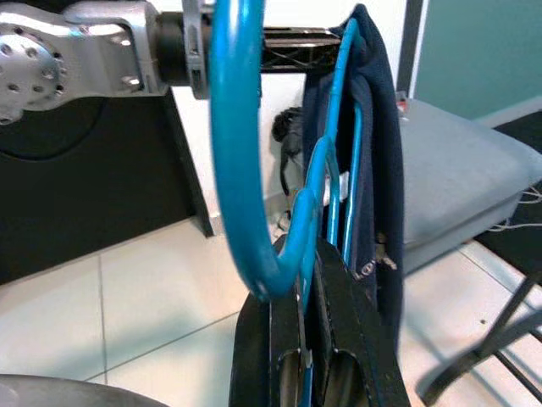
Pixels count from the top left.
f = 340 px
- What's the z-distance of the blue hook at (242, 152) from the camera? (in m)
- It's roughly 0.060 m from the lens.
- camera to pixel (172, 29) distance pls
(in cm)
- Maybe 21.7 cm.
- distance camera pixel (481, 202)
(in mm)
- I'd estimate 823 mm.
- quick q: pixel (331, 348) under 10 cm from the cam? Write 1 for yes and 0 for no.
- 1
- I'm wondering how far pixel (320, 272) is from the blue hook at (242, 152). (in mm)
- It's about 35 mm.
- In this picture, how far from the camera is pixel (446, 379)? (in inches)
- Roughly 29.6 in from the viewpoint.
